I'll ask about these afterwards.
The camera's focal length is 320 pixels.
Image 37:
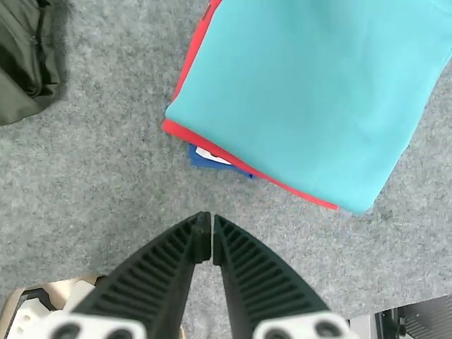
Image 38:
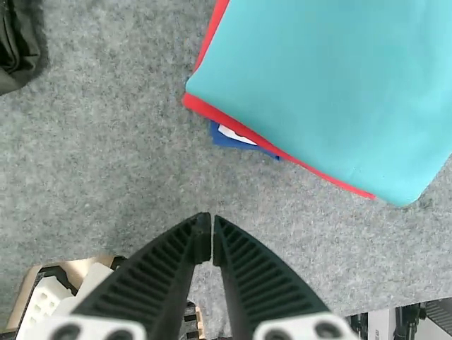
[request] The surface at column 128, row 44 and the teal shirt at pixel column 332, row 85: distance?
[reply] 5.5 inches
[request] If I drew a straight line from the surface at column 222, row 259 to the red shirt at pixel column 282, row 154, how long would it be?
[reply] 3.9 inches
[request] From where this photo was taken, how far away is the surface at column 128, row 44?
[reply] 8.6 inches
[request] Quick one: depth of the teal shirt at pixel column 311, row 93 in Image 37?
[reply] 7.7 inches
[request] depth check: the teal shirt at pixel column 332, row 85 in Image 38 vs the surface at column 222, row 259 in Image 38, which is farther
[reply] The teal shirt at pixel column 332, row 85 in Image 38
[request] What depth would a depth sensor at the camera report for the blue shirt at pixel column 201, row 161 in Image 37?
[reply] 9.5 inches
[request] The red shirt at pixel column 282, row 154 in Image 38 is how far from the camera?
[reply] 7.8 inches
